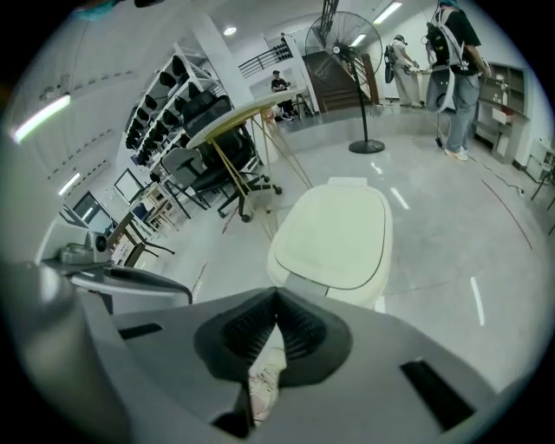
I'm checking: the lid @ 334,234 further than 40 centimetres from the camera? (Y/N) N.
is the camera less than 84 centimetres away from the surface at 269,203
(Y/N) N.
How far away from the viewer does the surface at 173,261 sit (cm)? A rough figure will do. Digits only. 113
